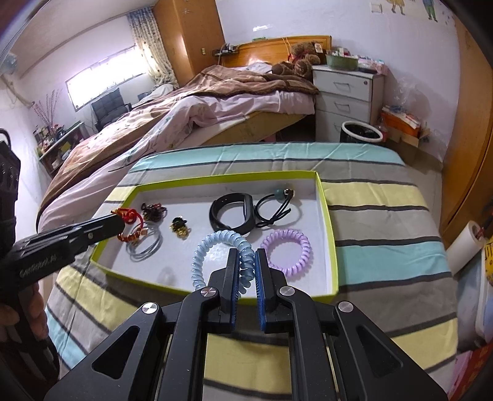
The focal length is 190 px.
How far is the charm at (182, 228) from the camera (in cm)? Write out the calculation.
Physical size ≈ 2.6 cm
Endpoints: (173, 219), (188, 234)
Size in the image = √((188 − 173)² + (234 − 219)²) = 21 px
Depth = focal length × physical size ÷ size in the image = 190 × 2.6 ÷ 21 = 23.5 cm
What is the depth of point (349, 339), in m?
0.047
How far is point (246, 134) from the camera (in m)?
0.898
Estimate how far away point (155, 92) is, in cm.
205.9
